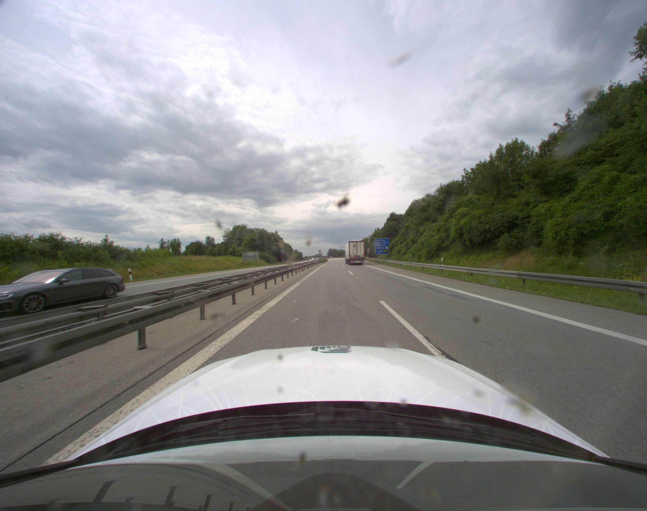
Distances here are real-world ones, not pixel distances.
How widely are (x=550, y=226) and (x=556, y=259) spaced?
6.87 feet

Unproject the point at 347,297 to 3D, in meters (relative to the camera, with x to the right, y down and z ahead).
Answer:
(0.74, 1.59, 9.08)

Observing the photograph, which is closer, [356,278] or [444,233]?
[356,278]

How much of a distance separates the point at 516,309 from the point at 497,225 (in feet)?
51.0

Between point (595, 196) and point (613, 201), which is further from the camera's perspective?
point (595, 196)

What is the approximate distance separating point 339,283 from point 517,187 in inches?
761

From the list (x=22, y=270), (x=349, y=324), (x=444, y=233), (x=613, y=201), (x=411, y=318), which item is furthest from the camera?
(x=444, y=233)

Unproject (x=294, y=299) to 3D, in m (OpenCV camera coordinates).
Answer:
(-1.20, 1.62, 8.81)

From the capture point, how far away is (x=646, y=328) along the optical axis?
4.80 m

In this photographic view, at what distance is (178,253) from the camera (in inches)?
1614

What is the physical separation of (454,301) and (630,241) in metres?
10.5

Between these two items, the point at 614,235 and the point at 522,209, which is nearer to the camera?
the point at 614,235

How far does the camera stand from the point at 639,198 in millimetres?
10473

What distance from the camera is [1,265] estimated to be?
16314mm

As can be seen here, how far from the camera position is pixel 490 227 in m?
21.0

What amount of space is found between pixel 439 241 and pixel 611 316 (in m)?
25.2

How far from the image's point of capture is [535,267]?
570 inches

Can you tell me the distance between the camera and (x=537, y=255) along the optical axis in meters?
15.9

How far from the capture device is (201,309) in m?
6.27

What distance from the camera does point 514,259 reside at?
17.5 m

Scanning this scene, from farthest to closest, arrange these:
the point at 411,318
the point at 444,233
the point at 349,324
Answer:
the point at 444,233 → the point at 411,318 → the point at 349,324

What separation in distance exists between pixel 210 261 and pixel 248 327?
4364 cm

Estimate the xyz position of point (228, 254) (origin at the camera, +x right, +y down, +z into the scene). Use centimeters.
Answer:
(-2719, 15, 6612)
